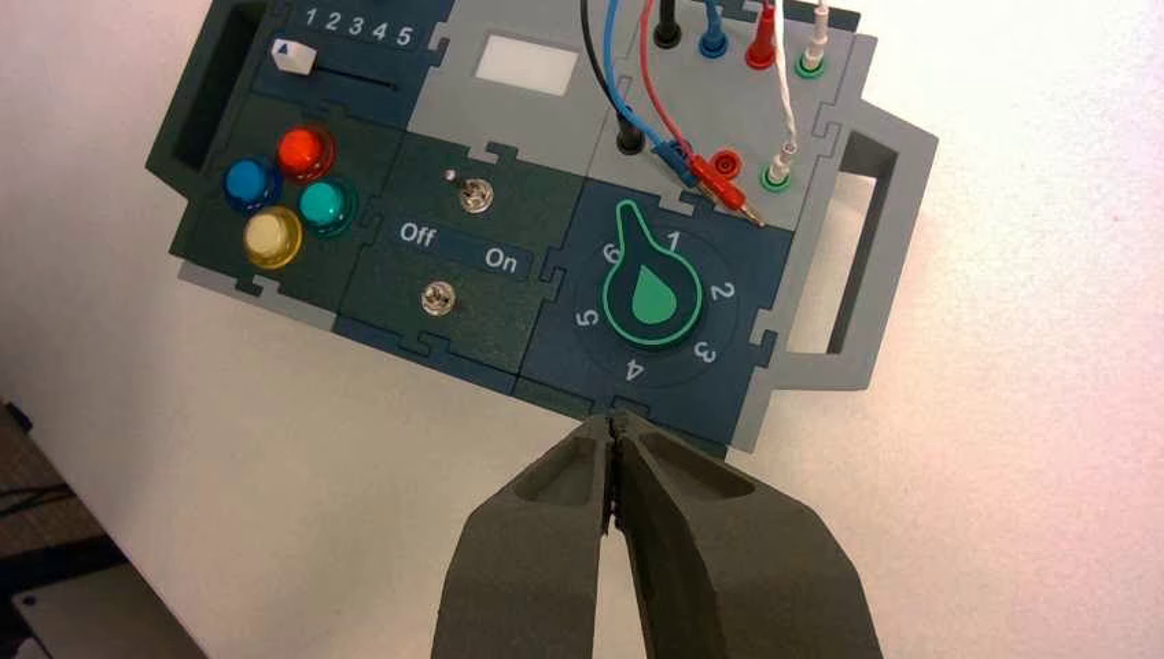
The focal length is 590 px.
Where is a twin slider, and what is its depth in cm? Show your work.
Location: (295, 56)
Edge pixels: (270, 50), (313, 64)
Size in the image = √((313 − 270)² + (64 − 50)²) = 45 px
True size ≈ 2.2 cm
Distance from the camera = focal length × true size / size in the image = 590 × 2.2 / 45 = 28.8 cm
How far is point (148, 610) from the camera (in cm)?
56.0
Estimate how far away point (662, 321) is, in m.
0.242
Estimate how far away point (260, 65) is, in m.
0.319
